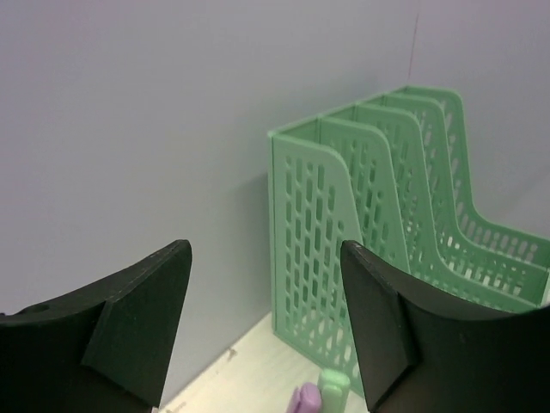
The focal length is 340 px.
Input: Is the purple highlighter @ 306,397 left or right of the gripper, and by how much in meters?
Output: right by 0.027
Input: What distance is the green highlighter @ 333,383 from the camera at in meters? Digits only.
Output: 0.240
Input: I'm aiming for the green highlighter @ 333,383: left or right from here?
Output: right
